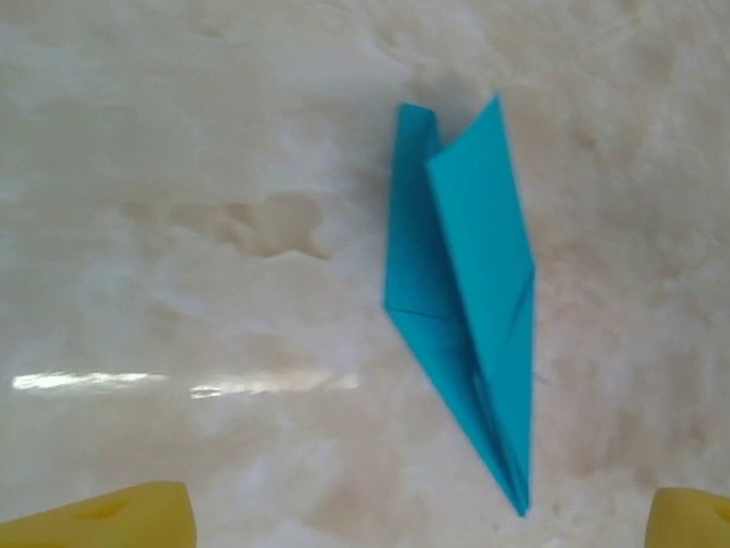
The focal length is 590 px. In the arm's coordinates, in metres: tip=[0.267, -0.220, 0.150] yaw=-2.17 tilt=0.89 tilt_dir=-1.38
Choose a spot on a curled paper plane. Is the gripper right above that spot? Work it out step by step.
Curled paper plane: pixel (461, 273)
Where the gripper would land: (151, 439)
Gap right in the image ≈ 0.095 m
Gap up in the image ≈ 0.060 m
Image right, in the arm's axes = (cos(yaw), sin(yaw)) = (cos(-2.17), sin(-2.17)) = (-0.564, -0.826)
Image up, in the arm's axes = (-sin(yaw), cos(yaw)) = (0.826, -0.564)
Move = gap right · image right + gap up · image up = 0.095 · (-0.564, -0.826) + 0.060 · (0.826, -0.564) = (-0.004, -0.112) m
Goal = tip + move = (0.267, -0.220) + (-0.004, -0.112) = (0.263, -0.332) m
Length of the move = √((-0.004)² + (-0.112)²) = 0.112 m
Lined up (within 0.02 m)? 0.112 ≥ 0.02, so no
